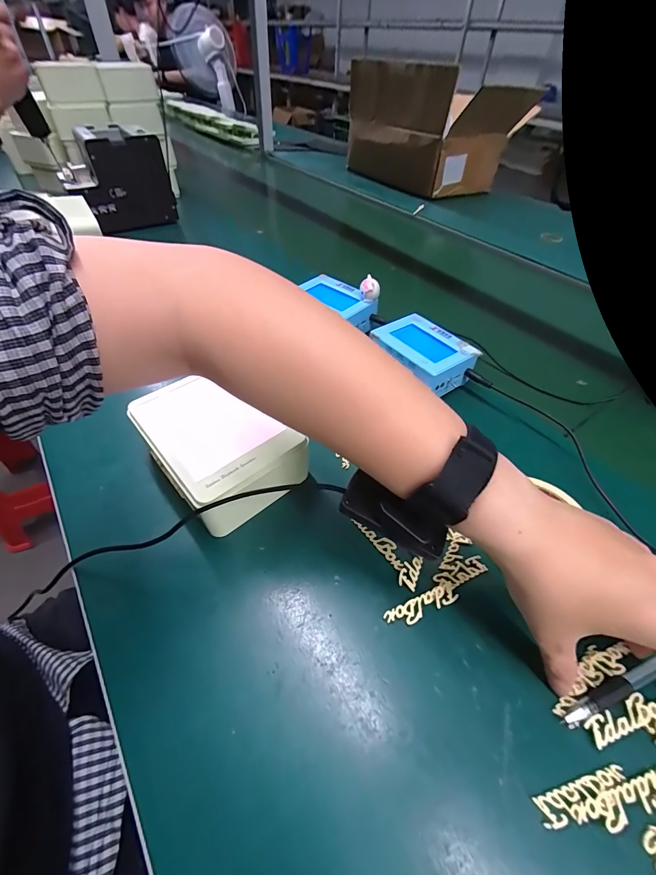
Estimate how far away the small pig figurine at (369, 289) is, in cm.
45.0
